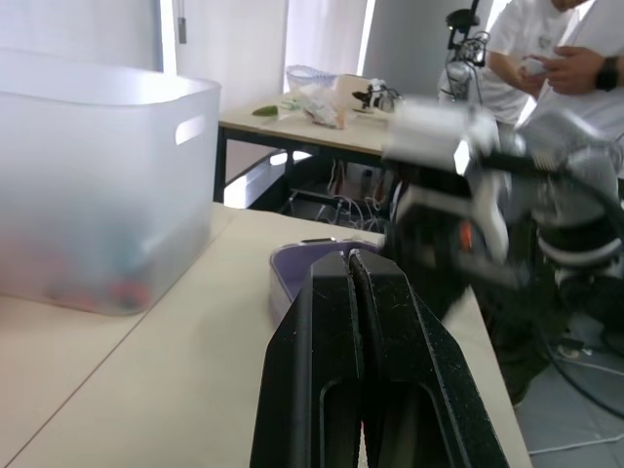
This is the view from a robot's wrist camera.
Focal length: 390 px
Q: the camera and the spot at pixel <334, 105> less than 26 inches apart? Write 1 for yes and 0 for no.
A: 0
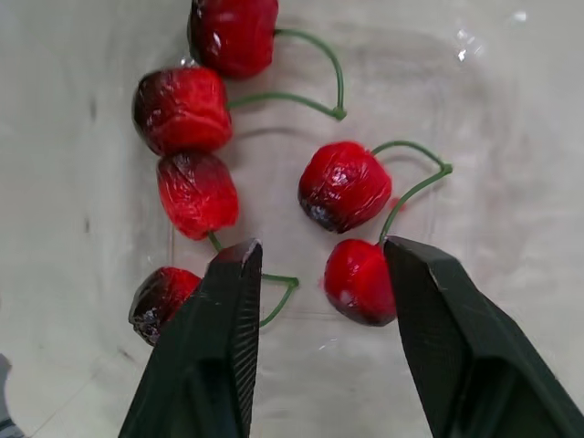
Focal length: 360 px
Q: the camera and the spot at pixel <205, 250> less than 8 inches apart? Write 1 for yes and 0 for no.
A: 1
